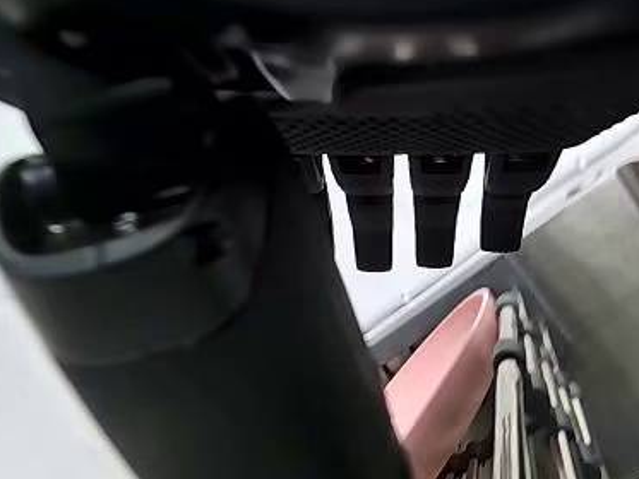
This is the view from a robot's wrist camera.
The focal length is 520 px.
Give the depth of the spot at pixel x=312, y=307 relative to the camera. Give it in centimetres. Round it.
6
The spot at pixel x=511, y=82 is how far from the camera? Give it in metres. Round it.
0.06
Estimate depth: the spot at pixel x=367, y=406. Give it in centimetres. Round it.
7
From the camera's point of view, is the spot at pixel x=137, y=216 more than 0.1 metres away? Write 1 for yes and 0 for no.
0
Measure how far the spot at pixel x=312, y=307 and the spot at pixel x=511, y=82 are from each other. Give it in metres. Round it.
0.03
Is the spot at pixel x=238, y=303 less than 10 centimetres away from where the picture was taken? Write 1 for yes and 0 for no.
1
